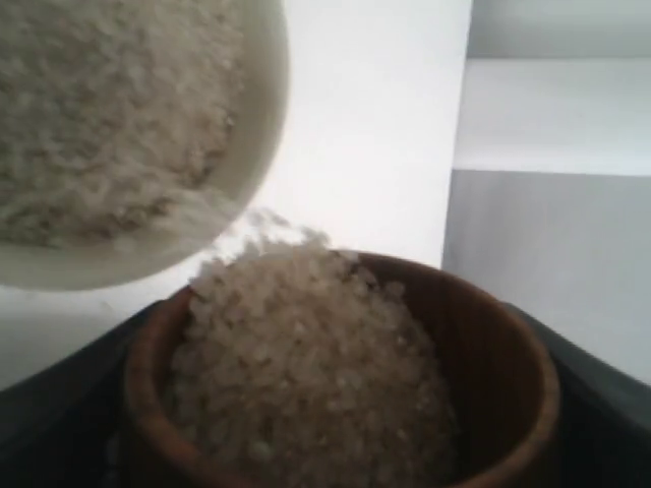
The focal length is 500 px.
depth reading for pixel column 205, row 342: 10.2 cm.
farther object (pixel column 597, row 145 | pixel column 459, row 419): Pixel column 597, row 145.
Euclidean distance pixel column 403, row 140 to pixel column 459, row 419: 23.6 cm.
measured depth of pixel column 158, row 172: 15.5 cm.
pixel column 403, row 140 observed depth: 32.3 cm.
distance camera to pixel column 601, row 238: 36.7 cm.
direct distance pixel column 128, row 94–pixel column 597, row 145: 29.1 cm.
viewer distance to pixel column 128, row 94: 14.4 cm.
